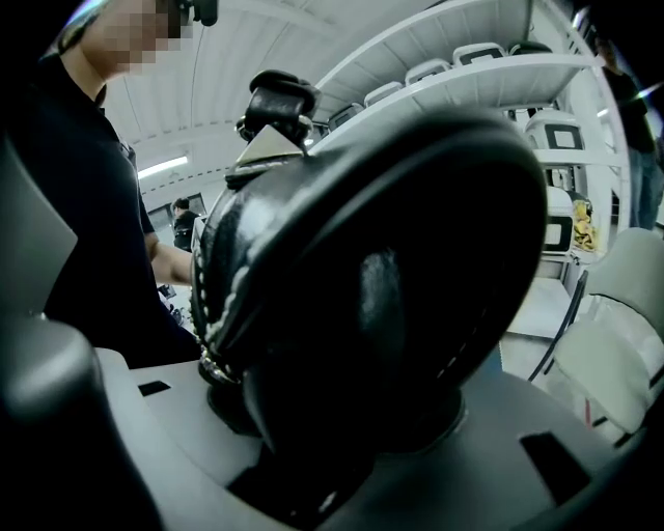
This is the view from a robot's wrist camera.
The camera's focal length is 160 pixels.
pixel <193, 190> z distance from camera	10.2 feet
viewer distance to pixel <199, 185>	10.4 feet
lens-to-pixel <335, 119> distance	3.1 feet
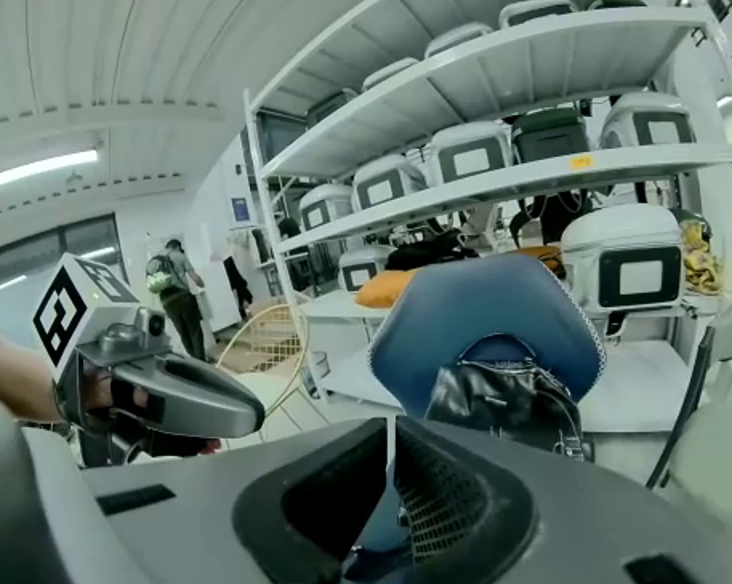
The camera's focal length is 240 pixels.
pixel <519, 229> z distance from camera	4.4 feet
viewer distance to pixel <462, 168>	2.7 feet
lens-to-pixel <574, 213> distance	3.2 feet
